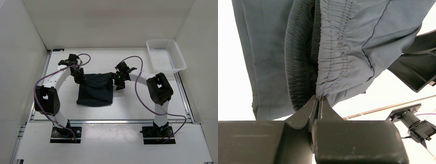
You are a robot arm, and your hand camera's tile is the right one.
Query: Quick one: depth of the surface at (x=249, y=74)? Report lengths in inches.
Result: 8.4 in
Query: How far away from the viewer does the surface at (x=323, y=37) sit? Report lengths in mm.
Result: 132 mm
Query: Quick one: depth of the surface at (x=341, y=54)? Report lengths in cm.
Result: 14.8 cm
